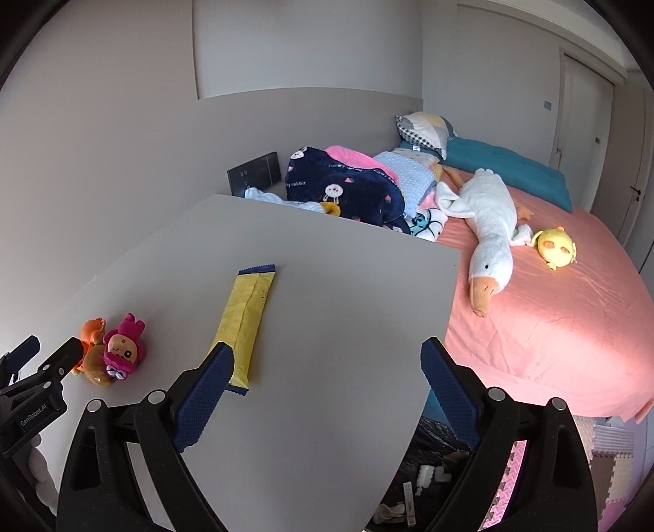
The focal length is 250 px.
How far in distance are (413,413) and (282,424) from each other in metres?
0.098

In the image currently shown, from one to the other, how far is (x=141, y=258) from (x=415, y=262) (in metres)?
0.410

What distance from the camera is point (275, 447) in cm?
14.5

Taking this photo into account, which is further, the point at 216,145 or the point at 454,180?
the point at 454,180

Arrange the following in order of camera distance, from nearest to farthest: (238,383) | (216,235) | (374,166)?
(238,383)
(216,235)
(374,166)

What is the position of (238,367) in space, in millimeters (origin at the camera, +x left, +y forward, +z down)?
(68, 176, 71)

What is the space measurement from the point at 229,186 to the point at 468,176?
146.2 centimetres

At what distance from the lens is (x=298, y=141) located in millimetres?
684

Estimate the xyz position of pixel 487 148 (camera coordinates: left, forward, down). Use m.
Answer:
(-1.164, 1.375, -0.920)

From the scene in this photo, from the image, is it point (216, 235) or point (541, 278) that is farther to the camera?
point (541, 278)

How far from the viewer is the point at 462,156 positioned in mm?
1404

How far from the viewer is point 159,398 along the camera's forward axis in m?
0.063

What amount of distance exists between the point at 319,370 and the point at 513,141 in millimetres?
2988

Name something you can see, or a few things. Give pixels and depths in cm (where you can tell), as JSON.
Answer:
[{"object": "yellow chick plush", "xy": [556, 246]}, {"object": "pink sheet", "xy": [551, 327]}, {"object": "navy rabbit blanket", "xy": [347, 183], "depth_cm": 53.8}, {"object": "white goose plush", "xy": [490, 221], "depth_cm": 73.7}, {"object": "yellow wrapper", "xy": [247, 323], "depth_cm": 21.1}]

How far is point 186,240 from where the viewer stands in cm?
35.4

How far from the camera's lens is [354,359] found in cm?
20.0

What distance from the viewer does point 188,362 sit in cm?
19.6

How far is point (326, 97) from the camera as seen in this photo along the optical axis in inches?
28.23
